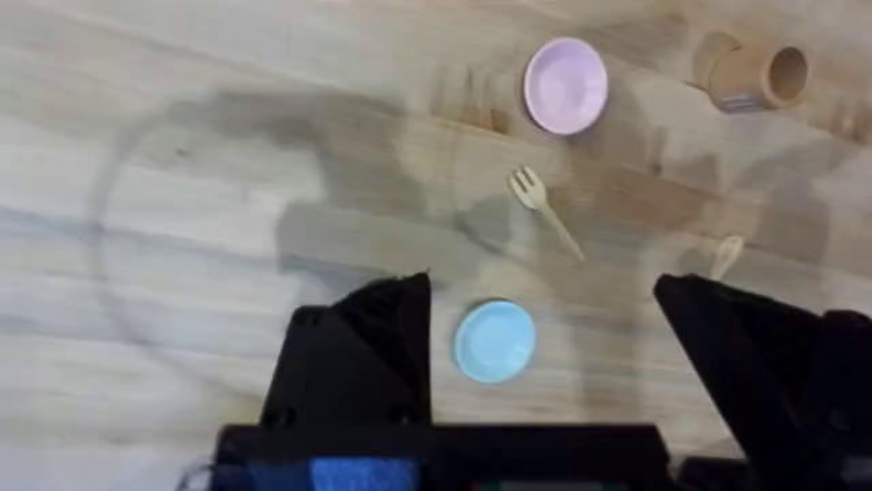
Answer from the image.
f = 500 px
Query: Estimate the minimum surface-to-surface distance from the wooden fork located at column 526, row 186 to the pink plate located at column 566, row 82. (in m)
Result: 0.035
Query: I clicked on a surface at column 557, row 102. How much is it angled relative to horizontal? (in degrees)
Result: 4
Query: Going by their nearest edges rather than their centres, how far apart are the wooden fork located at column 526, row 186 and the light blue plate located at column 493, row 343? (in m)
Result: 0.072
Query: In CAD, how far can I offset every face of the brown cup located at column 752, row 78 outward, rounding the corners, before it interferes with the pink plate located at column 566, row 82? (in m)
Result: 0.112
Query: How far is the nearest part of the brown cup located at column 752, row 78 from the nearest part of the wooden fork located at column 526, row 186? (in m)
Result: 0.184
